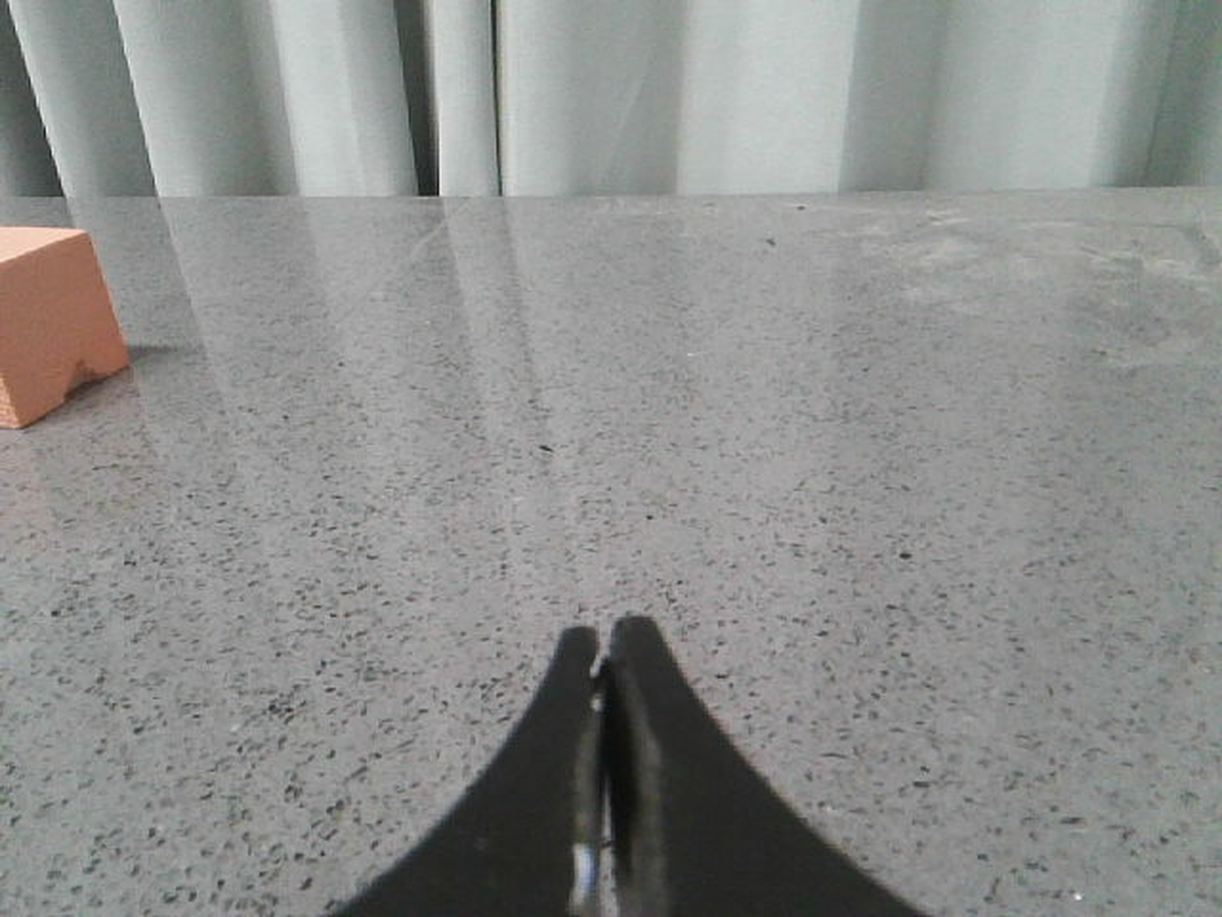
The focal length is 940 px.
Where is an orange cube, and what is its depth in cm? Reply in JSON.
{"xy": [62, 339], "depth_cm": 37.1}
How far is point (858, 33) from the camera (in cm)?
57.5
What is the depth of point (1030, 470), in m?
0.304
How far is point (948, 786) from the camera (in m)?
0.195
